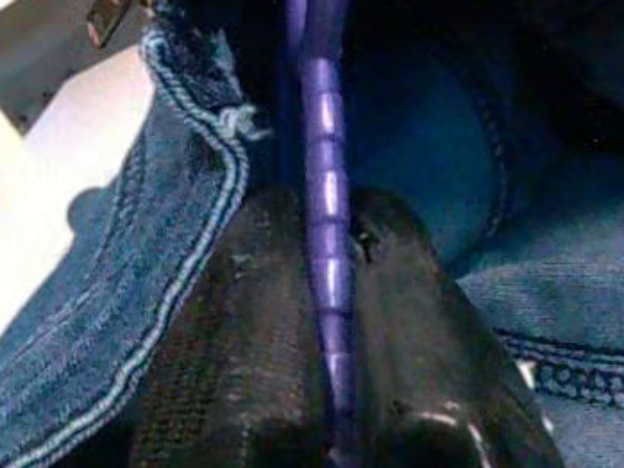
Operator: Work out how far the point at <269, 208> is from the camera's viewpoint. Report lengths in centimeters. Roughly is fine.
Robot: Approx. 8 centimeters
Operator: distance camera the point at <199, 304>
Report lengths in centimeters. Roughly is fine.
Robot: Approx. 7 centimeters
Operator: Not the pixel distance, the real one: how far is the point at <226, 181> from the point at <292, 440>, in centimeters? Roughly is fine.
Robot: Approx. 4 centimeters
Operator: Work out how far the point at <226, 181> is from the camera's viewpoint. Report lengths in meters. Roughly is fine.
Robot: Approx. 0.08 meters
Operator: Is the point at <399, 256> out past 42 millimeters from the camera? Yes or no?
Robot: Yes
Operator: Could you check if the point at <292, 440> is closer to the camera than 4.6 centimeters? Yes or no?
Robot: No
